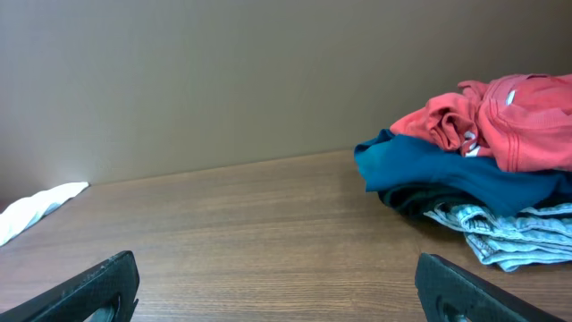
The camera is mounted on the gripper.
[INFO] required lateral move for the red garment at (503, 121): right
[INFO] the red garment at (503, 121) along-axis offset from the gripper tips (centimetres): 22.6
